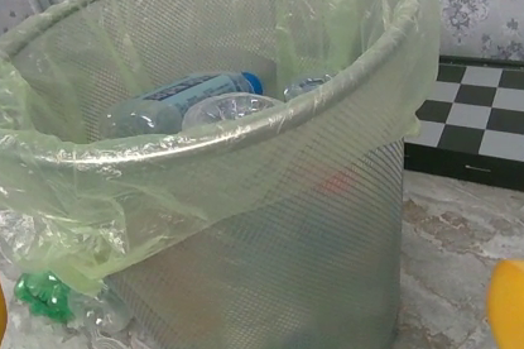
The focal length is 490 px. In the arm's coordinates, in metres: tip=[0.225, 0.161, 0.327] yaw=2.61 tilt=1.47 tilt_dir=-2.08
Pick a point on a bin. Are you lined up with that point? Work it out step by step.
Bin: at (245, 237)
Spot straight below the gripper: below the image
Error right in the image ≈ -0.021 m
Error up in the image ≈ 0.105 m
Image right, in the arm's axes = (cos(yaw), sin(yaw)) = (cos(2.61), sin(2.61)) = (-0.862, 0.507)
Image up, in the arm's axes = (-sin(yaw), cos(yaw)) = (-0.507, -0.862)
Move = error right * image right + error up * image up = -0.021 * (-0.862, 0.507) + 0.105 * (-0.507, -0.862) = (-0.035, -0.101) m
Target = tip + move = (0.225, 0.161) + (-0.035, -0.101) = (0.190, 0.060) m
Length of the move = sqrt((-0.035)^2 + (-0.101)^2) = 0.107 m
Lined up (within 0.02 m)? 0.107 >= 0.02, so no
